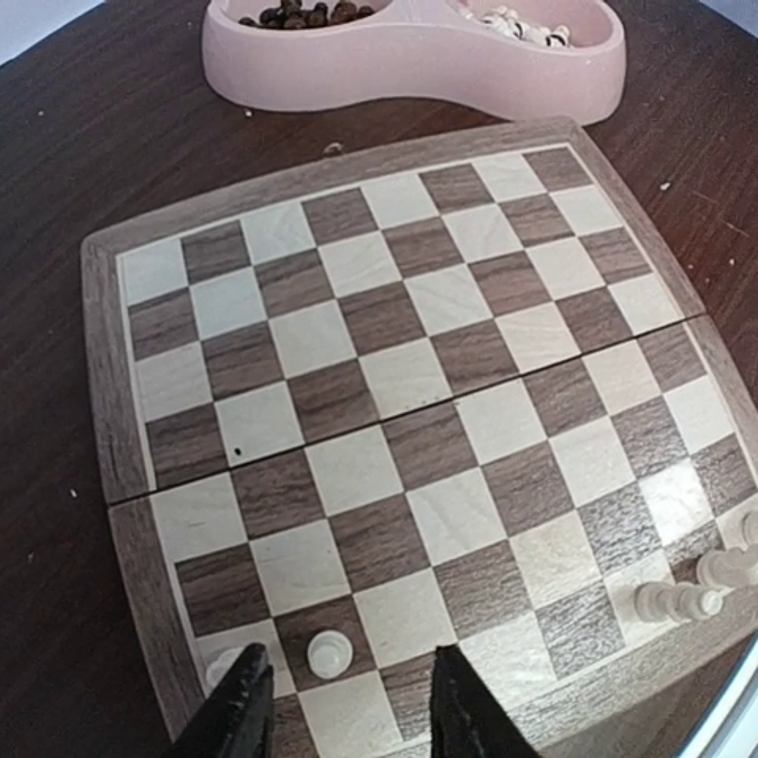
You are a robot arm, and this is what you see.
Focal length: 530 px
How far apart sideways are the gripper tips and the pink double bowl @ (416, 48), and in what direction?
Right by 1.5 inches
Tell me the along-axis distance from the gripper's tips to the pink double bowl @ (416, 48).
11.0 inches
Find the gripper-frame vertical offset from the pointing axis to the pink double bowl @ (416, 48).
Up by 6.5 inches
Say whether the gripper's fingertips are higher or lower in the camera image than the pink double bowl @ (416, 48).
Lower
